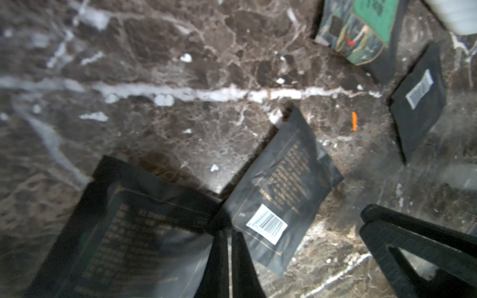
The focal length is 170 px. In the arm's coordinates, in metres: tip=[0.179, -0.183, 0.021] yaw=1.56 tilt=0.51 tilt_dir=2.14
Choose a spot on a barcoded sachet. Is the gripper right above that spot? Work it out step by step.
Barcoded sachet: pixel (279, 201)
Where the gripper would land: (227, 227)
Offset right in the picture ≈ 0.035 m
Offset up in the picture ≈ 0.012 m
Picture right, in the arm's axes = (cos(yaw), sin(yaw)) = (cos(1.56), sin(1.56)) = (0.011, 1.000)
Picture up, in the arm's axes = (-sin(yaw), cos(yaw)) = (-1.000, 0.011)
Move = offset right * picture right + offset up * picture up = 0.035 * (0.011, 1.000) + 0.012 * (-1.000, 0.011) = (-0.012, 0.035) m
Target = tip + move = (0.179, -0.183) + (-0.012, 0.035) = (0.167, -0.148) m
Length of the move = sqrt((-0.012)^2 + 0.035^2) = 0.037 m
Lined up (within 0.02 m)? 0.037 >= 0.02, so no
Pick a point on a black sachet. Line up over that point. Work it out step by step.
Black sachet: pixel (129, 232)
Where the gripper would land: (227, 227)
Offset right in the picture ≈ -0.050 m
Offset up in the picture ≈ 0.017 m, after correcting for the viewing angle (in raw pixels, the point is below the landing spot)
Picture right, in the arm's axes = (cos(yaw), sin(yaw)) = (cos(1.56), sin(1.56)) = (0.011, 1.000)
Picture up, in the arm's axes = (-sin(yaw), cos(yaw)) = (-1.000, 0.011)
Move = offset right * picture right + offset up * picture up = -0.050 * (0.011, 1.000) + 0.017 * (-1.000, 0.011) = (-0.018, -0.050) m
Target = tip + move = (0.179, -0.183) + (-0.018, -0.050) = (0.161, -0.233) m
Length of the move = sqrt((-0.018)^2 + (-0.050)^2) = 0.053 m
Lined up already (within 0.02 m)? 0.053 >= 0.02, so no
